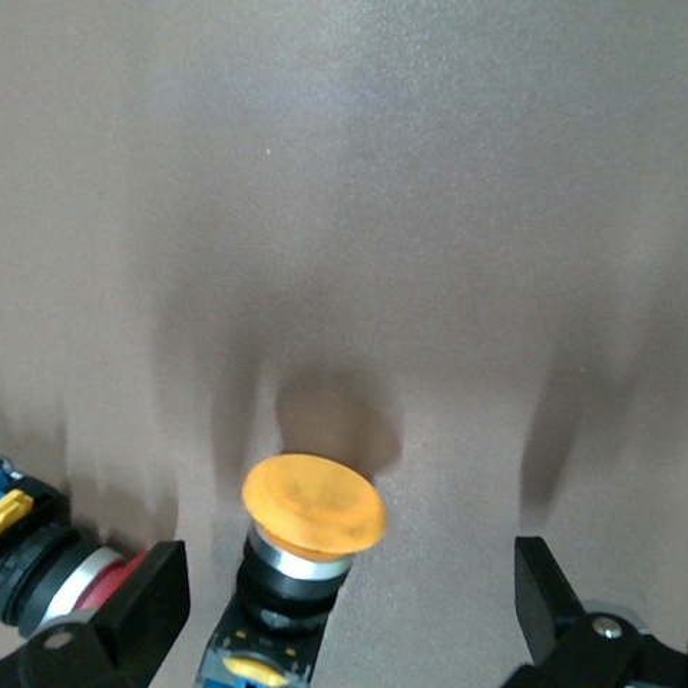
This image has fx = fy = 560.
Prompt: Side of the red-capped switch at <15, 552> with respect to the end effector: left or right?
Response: left

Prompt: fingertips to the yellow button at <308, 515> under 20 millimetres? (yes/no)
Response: no

